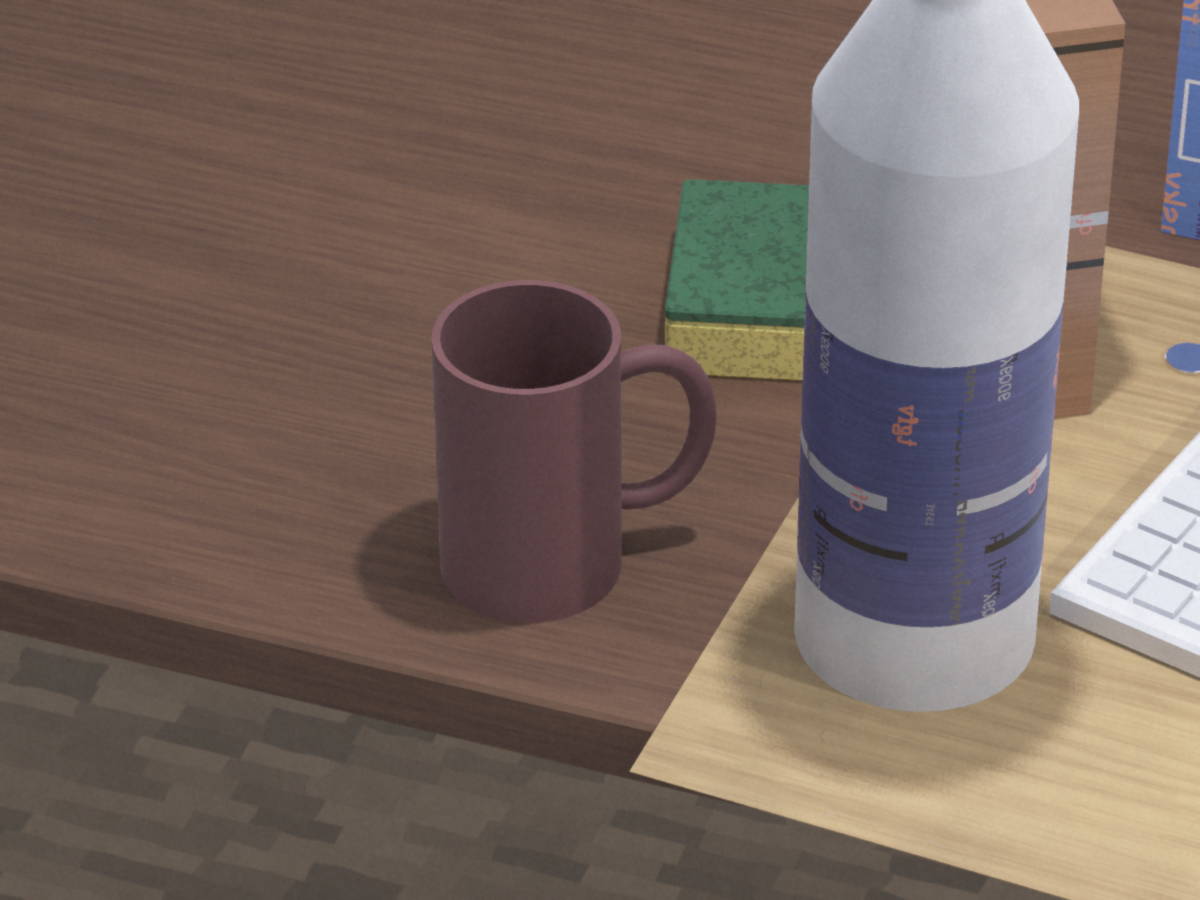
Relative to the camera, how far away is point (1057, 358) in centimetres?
140.3

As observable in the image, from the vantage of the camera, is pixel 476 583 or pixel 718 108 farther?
pixel 718 108

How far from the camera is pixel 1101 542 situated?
1.51 m

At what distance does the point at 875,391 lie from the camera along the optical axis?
54.25 inches

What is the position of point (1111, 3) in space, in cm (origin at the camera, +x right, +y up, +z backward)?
(18.6, 16.3, -149.1)

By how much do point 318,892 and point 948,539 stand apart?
4.274ft

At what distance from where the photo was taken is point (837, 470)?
4.629 feet

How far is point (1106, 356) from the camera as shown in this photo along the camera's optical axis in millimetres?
1624

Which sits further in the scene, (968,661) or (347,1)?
(347,1)

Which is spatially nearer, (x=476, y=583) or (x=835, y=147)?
(x=835, y=147)

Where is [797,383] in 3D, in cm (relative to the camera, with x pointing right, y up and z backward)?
(7.8, 2.6, -161.2)

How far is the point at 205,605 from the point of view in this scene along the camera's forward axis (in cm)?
150.9

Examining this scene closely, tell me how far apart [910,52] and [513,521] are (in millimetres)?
256

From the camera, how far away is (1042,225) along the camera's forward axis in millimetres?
1344

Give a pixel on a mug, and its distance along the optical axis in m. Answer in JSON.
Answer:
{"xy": [543, 446], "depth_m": 1.450}

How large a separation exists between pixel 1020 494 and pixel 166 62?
538 millimetres

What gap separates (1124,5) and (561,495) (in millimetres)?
486

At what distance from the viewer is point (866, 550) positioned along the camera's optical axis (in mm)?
1422
